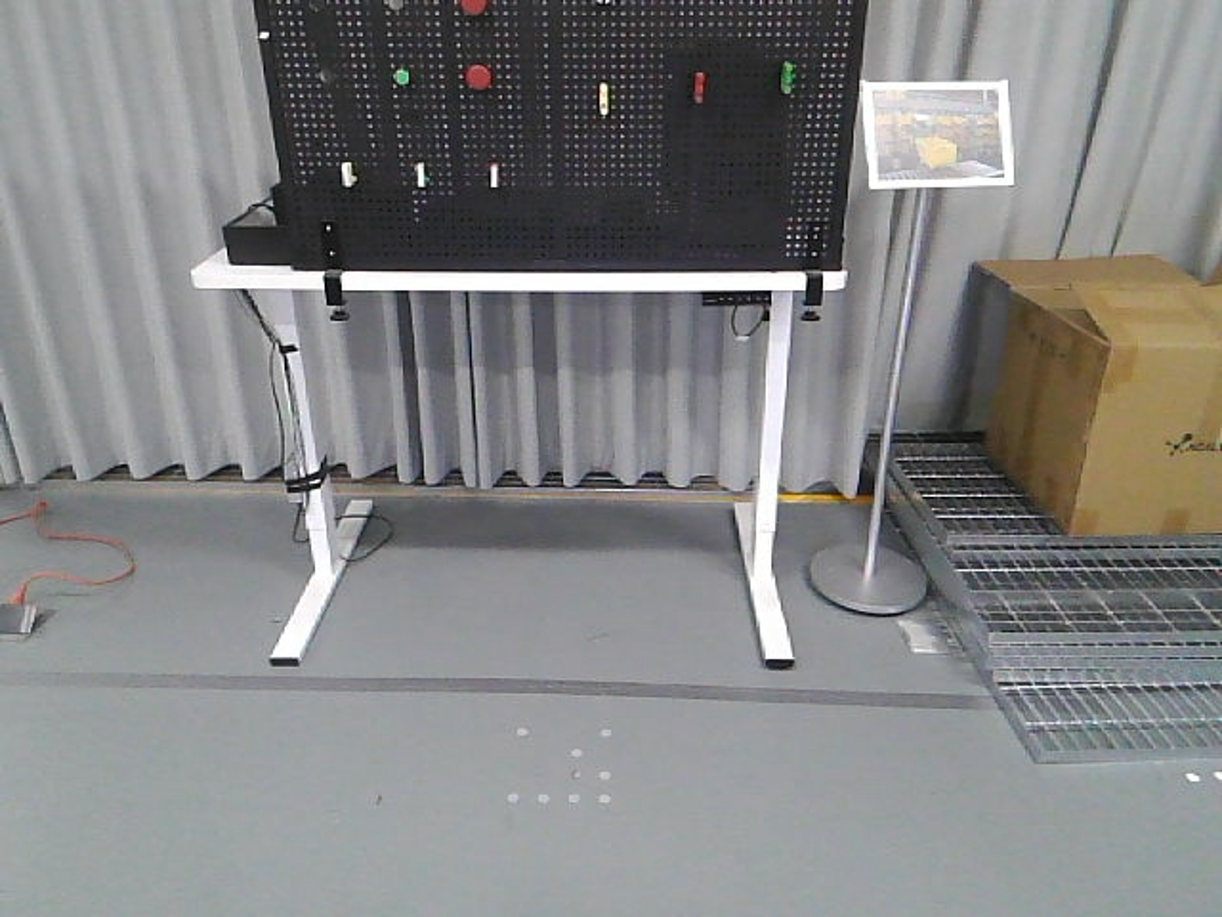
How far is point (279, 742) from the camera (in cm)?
184.7
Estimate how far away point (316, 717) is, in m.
1.884
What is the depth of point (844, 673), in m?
1.967
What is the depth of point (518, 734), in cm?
183.9
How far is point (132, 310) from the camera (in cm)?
260.4
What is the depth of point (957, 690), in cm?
196.9
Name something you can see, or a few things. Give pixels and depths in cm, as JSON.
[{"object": "black perforated pegboard panel", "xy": [436, 134], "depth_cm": 157.7}, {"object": "brown cardboard box", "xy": [1098, 379], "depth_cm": 193.4}, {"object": "black desk power cable", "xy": [308, 472], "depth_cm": 215.0}, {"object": "white standing desk", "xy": [325, 526], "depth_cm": 222.9}, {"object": "lower red mushroom button", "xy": [478, 77], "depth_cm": 154.3}, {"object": "sign stand with photo", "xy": [919, 136], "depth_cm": 183.9}]
